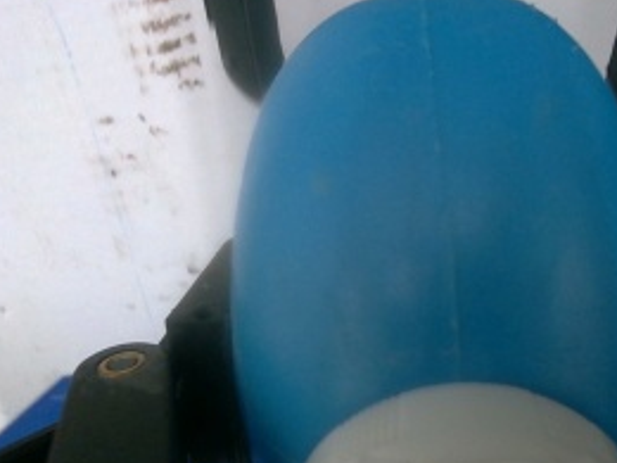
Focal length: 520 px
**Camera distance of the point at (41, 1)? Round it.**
30 centimeters.

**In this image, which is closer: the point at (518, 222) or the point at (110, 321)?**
The point at (518, 222).

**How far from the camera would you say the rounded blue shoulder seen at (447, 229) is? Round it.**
7 centimeters.

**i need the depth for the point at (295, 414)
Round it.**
7 centimeters.

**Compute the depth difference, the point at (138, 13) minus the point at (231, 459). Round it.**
21 centimeters.

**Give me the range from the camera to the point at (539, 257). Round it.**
7 centimeters.

